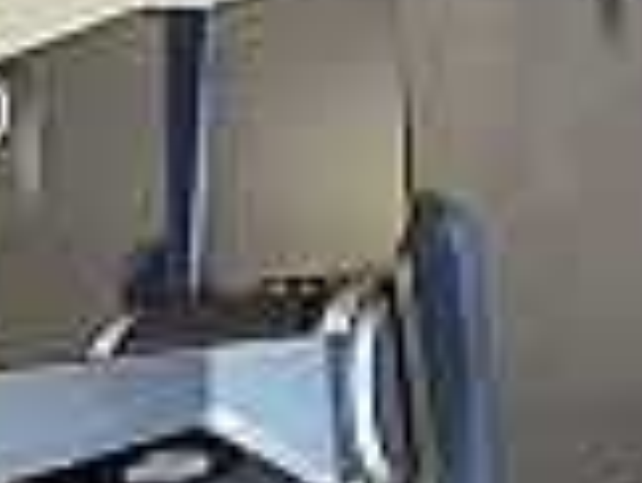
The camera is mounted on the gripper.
What is the distance between the camera and the spot at (313, 106), in centimeters? Digits only.
54.3
Of the spot at (495, 11) and the spot at (178, 455), which is a longer way from the camera?
spot at (495, 11)
Tell me how far into the scene the spot at (471, 98) sits, measured from the camera. Give it in centimeters. Digits only.
43.0
What is the distance between the camera and the spot at (590, 273), in centimeters? Digits only.
38.5
the depth at the spot at (305, 130), in centimeters? Digits only.
54.1
Quick one: depth of the spot at (463, 91), in centimeters? Digits only.
43.3
How distant is the spot at (495, 11) from the spot at (305, 130), in centimeters? Digits only.
17.2
